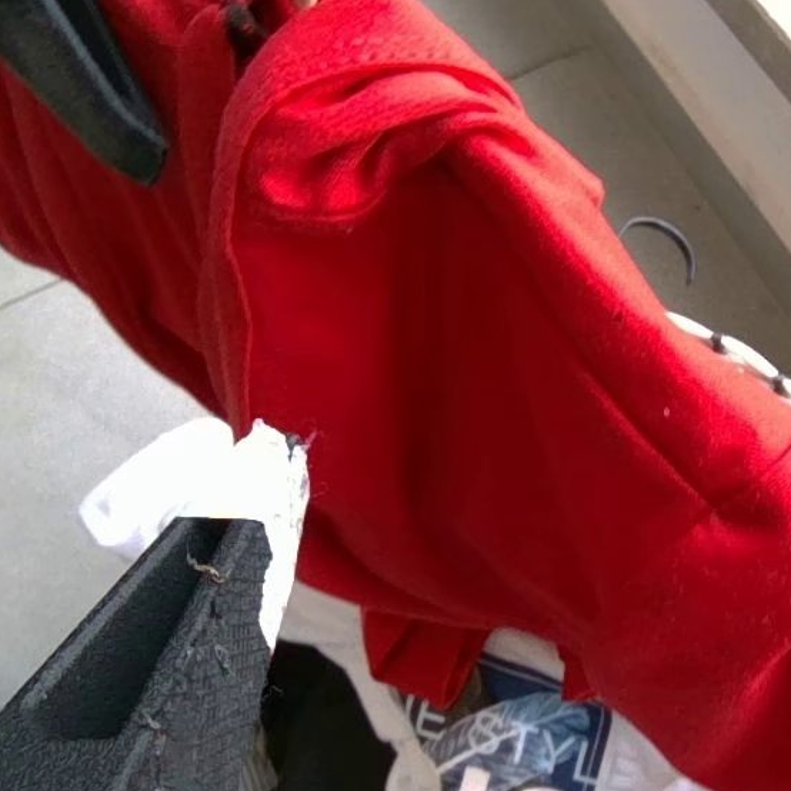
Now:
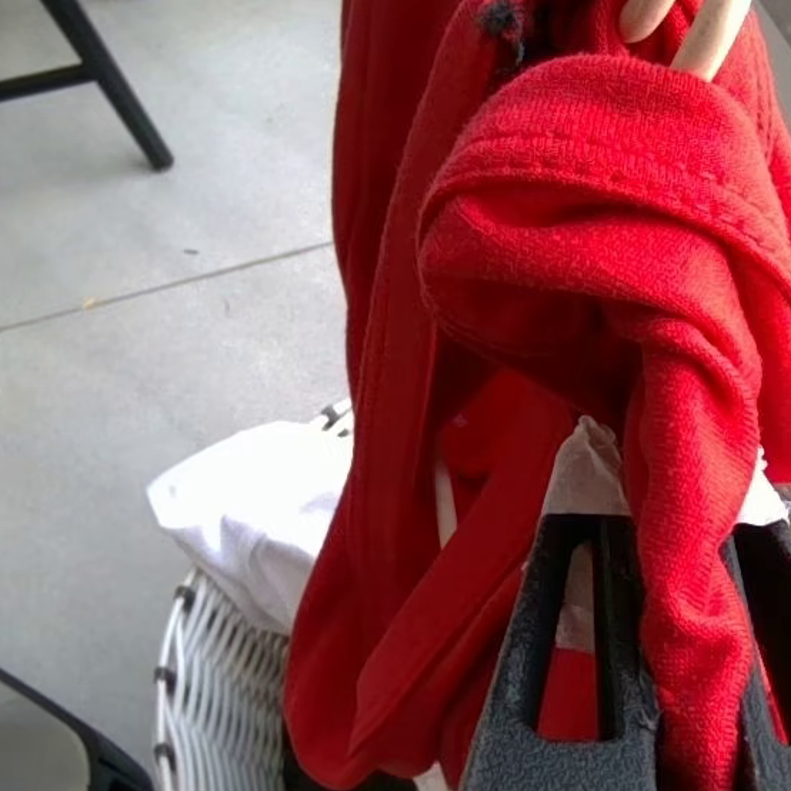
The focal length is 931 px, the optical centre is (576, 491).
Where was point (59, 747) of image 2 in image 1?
hidden
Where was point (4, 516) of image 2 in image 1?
out of view
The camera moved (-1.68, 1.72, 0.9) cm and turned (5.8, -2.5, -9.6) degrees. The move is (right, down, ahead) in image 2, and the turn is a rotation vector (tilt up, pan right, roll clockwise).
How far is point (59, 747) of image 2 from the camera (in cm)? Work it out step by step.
Match in image 1: hidden, so can't triangulate
Depth ≈ 49.6 cm
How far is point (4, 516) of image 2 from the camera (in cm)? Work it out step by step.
Match in image 1: out of view, so can't triangulate
Depth ≈ 86.8 cm
